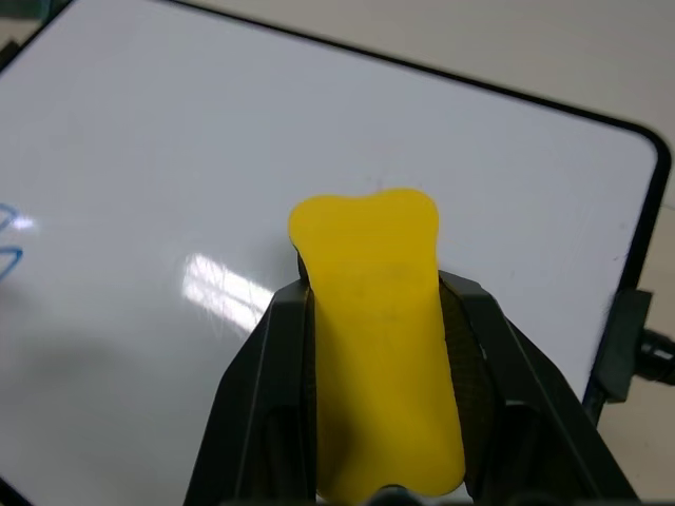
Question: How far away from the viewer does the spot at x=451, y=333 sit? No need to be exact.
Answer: 3 inches

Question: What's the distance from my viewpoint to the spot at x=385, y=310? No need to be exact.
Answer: 4 inches

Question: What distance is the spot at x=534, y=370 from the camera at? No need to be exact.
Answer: 3 inches

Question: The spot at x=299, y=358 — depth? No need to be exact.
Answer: 3 inches

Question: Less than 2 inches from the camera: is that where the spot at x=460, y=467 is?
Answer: no

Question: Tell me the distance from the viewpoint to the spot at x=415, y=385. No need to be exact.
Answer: 3 inches

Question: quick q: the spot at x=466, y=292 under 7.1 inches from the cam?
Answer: yes

